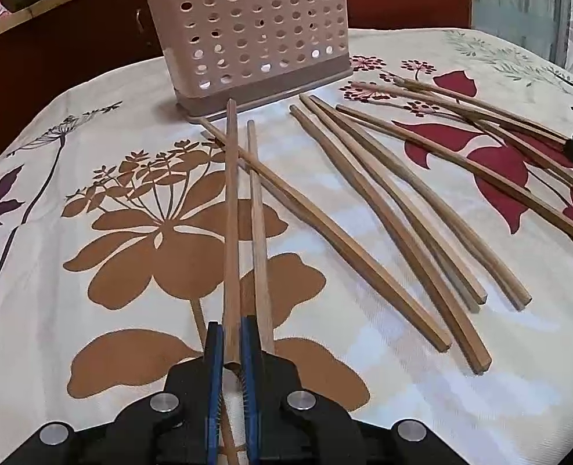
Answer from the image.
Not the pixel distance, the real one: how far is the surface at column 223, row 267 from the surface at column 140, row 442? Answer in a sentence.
My estimate is 0.119 meters.
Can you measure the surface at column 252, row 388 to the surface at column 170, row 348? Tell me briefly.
Roughly 0.077 meters.
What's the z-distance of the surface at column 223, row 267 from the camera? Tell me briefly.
0.174 meters from the camera.
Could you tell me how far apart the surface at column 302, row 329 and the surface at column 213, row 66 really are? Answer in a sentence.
I'd say 0.225 meters.
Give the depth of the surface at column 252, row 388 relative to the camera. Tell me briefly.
About 0.082 meters.
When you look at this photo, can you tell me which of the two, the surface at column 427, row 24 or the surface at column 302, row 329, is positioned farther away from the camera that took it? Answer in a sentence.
It would be the surface at column 427, row 24.
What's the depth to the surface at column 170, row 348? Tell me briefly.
0.145 meters from the camera.
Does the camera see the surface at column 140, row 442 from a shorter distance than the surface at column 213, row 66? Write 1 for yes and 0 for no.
1
